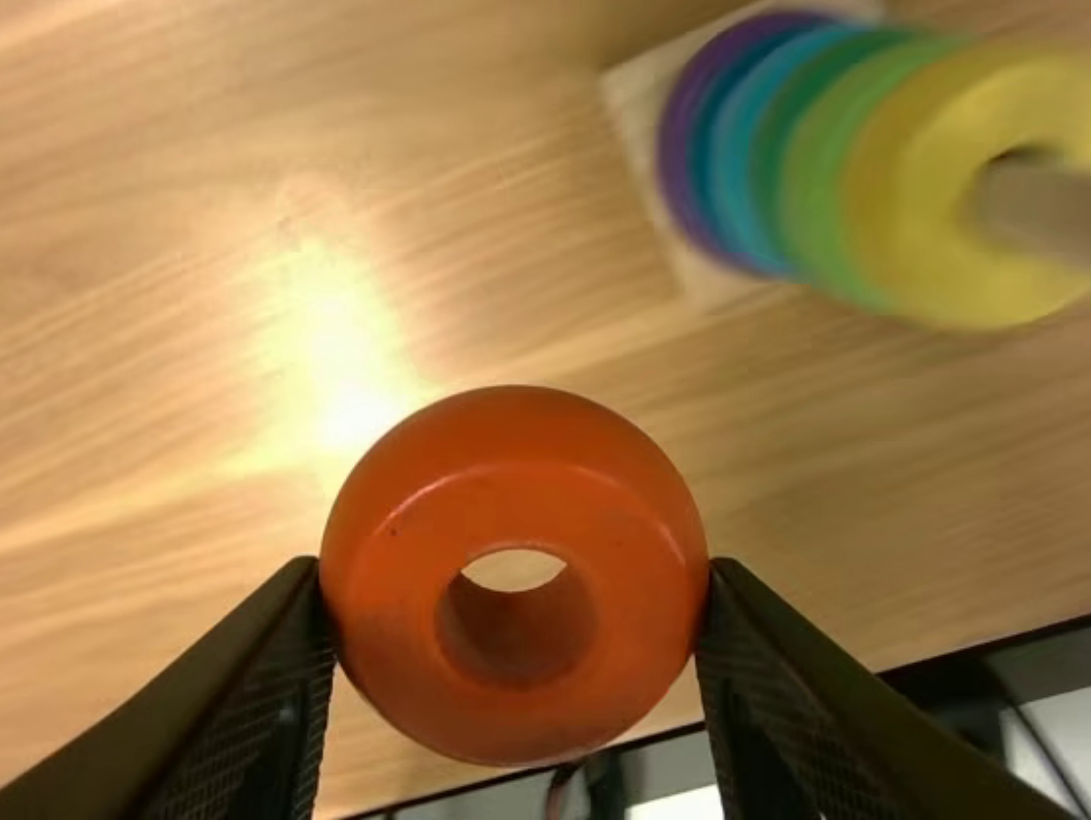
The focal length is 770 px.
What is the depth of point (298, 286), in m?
0.271
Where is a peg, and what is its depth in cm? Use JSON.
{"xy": [1058, 215], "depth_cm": 11.0}
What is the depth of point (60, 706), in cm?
32.8
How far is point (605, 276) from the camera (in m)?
0.272
